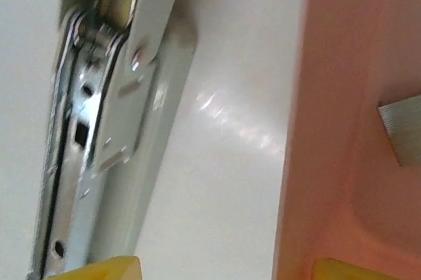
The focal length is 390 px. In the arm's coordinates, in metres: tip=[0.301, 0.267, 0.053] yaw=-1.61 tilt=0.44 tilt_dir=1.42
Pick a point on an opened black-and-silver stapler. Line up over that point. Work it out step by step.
Opened black-and-silver stapler: at (118, 85)
Spot straight below the gripper: (278, 196)
Gap right in the image ~ -0.037 m
Gap up in the image ~ 0.040 m
Image right, in the arm's axes = (cos(yaw), sin(yaw)) = (cos(-1.61), sin(-1.61)) = (-0.039, -0.999)
Image up, in the arm's axes = (-sin(yaw), cos(yaw)) = (0.999, -0.039)
Move = gap right * image right + gap up * image up = -0.037 * (-0.039, -0.999) + 0.040 * (0.999, -0.039) = (0.041, 0.035) m
Goal = tip + move = (0.301, 0.267) + (0.041, 0.035) = (0.342, 0.302) m
Distance to move = sqrt(0.041**2 + 0.035**2) = 0.054 m
Lined up before the move (within 0.02 m)? 0.054 >= 0.02, so no
